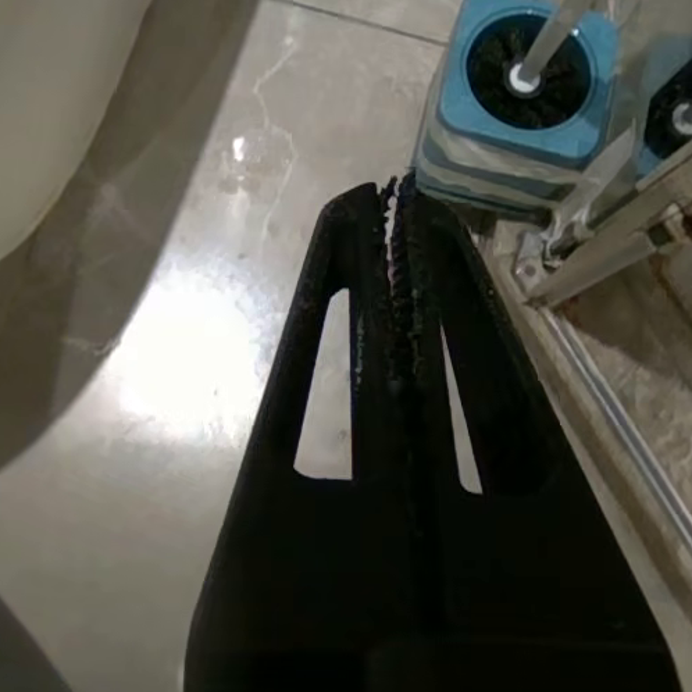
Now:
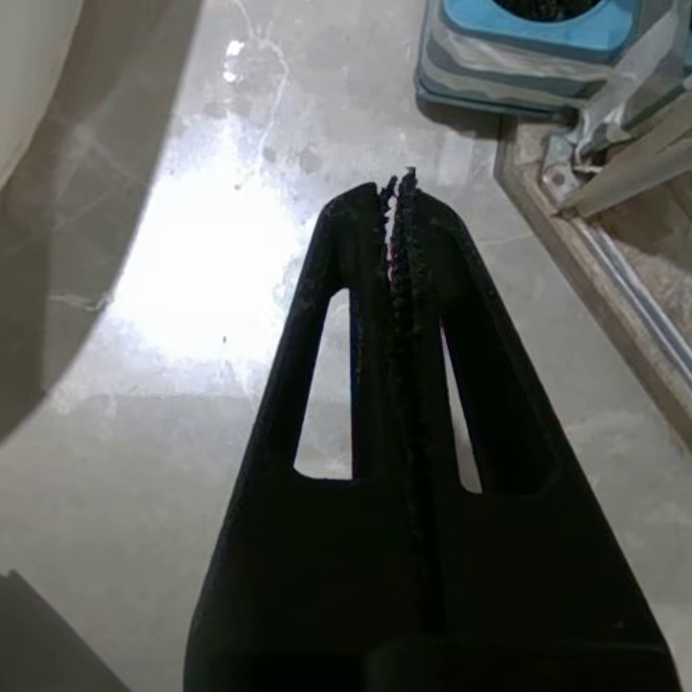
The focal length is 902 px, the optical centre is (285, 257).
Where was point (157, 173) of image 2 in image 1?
[171, 235]
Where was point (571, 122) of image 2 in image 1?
[544, 222]
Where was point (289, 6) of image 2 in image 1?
[303, 100]
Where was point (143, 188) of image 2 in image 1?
[157, 248]
